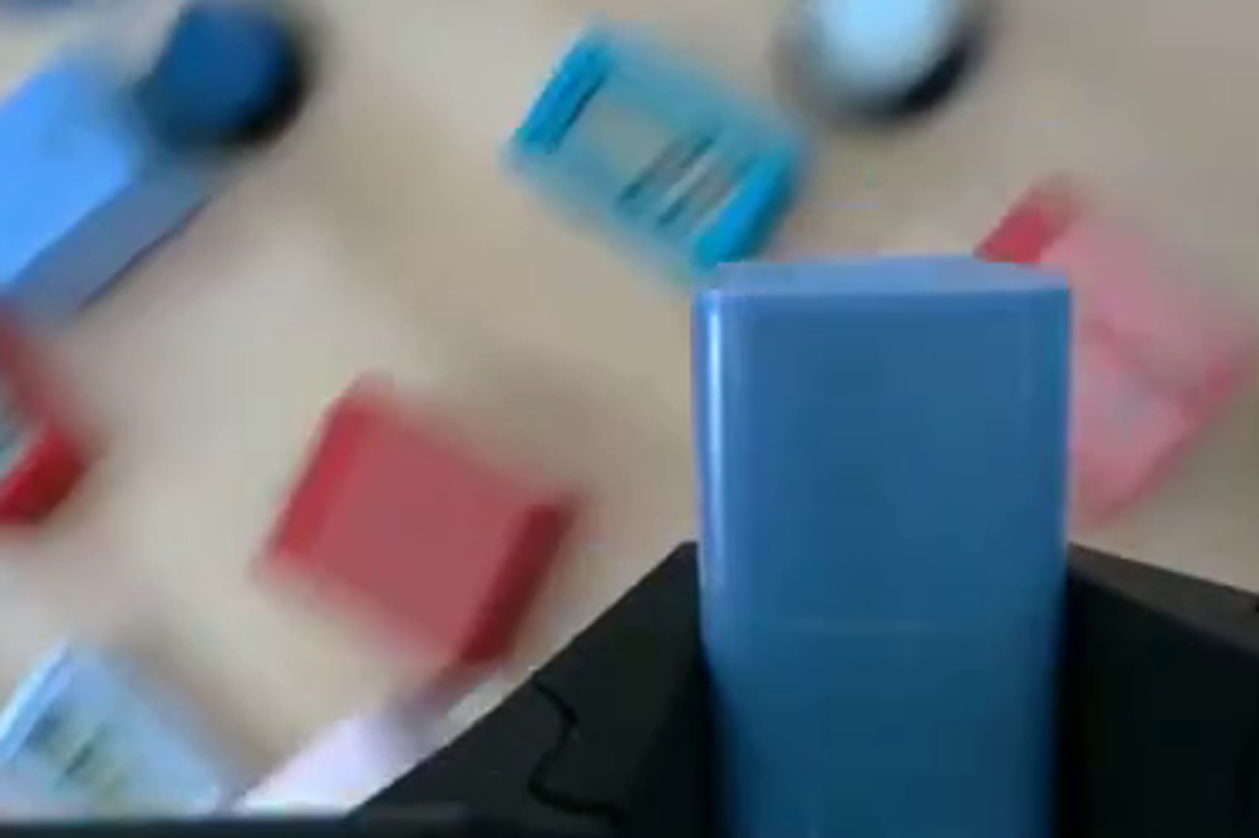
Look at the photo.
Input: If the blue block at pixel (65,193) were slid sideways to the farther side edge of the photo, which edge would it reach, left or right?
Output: right
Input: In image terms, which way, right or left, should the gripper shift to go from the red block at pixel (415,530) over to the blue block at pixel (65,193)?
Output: left
